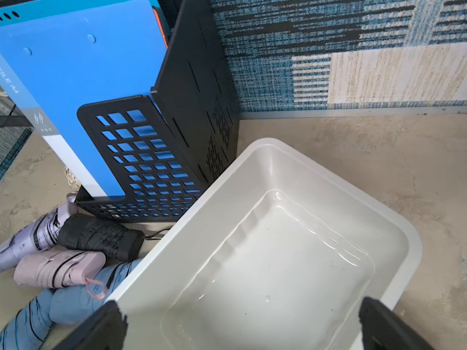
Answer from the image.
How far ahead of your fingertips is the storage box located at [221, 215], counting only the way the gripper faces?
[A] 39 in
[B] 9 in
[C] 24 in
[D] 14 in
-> B
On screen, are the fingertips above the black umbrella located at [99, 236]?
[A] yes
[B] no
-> B
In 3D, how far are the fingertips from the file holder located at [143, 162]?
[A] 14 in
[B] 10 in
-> B
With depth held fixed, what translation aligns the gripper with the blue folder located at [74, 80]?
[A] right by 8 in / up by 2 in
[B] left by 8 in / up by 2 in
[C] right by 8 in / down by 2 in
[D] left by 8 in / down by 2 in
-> B
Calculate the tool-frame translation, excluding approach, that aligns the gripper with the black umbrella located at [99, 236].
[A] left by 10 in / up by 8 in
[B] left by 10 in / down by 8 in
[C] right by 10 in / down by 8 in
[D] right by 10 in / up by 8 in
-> B
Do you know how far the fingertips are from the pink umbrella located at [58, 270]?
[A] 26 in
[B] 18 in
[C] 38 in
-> B
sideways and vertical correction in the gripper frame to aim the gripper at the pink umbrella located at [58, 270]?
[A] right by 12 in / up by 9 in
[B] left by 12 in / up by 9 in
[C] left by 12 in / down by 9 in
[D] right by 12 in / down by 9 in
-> C
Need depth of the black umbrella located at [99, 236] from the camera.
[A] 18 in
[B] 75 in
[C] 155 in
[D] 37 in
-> A
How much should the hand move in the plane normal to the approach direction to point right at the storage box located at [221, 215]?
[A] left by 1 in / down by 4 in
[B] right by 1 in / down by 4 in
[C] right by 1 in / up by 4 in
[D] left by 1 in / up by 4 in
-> A
